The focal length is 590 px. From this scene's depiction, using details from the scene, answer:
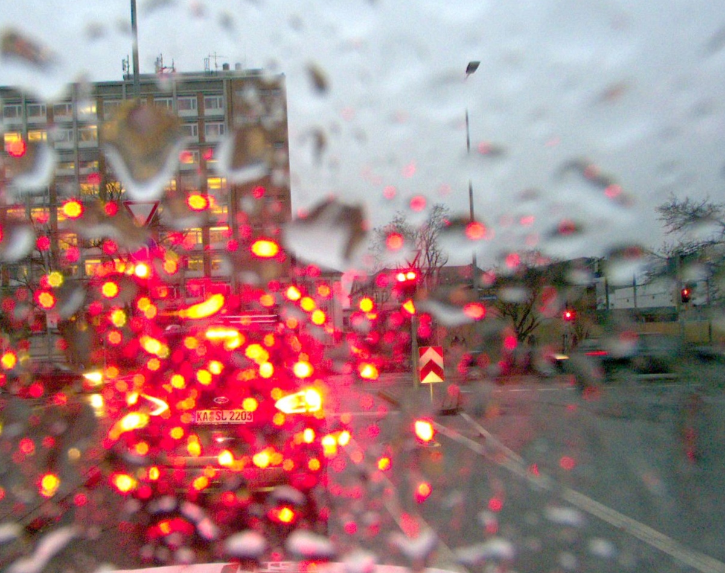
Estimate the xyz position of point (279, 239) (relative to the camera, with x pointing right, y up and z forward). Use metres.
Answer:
(-11.59, 6.21, 78.67)

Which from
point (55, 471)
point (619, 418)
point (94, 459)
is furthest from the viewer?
point (619, 418)

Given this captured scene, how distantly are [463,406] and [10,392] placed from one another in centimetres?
2014

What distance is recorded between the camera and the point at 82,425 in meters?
9.46

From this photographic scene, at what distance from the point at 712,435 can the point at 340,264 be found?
9.27m

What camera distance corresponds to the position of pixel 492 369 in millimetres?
12659

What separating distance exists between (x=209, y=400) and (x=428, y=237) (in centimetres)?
1202

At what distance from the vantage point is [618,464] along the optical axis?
23.6 feet

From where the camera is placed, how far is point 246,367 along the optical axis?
4.74 m

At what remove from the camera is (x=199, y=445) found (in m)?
4.53

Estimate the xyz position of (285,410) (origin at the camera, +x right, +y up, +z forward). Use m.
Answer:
(-0.65, -1.01, 4.76)

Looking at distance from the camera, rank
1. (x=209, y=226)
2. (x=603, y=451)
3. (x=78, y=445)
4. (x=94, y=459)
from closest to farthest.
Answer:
(x=94, y=459) → (x=78, y=445) → (x=603, y=451) → (x=209, y=226)

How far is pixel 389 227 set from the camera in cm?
1295

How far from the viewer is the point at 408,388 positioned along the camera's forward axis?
12751mm

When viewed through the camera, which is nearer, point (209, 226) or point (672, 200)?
point (209, 226)

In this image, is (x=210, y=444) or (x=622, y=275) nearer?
(x=210, y=444)

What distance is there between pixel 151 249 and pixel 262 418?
8702 millimetres

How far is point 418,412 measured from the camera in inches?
496

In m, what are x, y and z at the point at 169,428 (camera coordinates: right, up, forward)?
(-1.59, -1.14, 4.52)

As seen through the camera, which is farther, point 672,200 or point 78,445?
point 672,200

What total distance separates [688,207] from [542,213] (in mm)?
42995

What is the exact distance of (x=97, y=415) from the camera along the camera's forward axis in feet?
38.1

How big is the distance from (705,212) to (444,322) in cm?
4595
